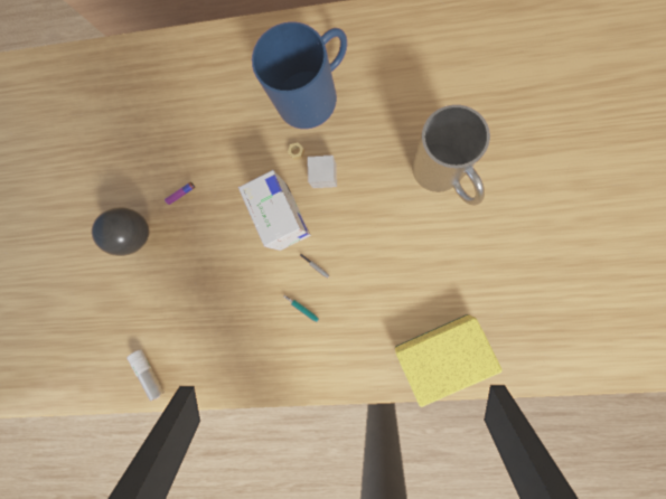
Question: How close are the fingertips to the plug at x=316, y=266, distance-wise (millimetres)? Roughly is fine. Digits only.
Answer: 324

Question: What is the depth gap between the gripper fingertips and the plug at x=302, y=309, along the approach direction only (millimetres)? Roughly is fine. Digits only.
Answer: 285

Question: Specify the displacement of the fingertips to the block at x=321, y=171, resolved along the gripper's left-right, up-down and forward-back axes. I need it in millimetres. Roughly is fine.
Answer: 25 left, 27 up, 339 forward

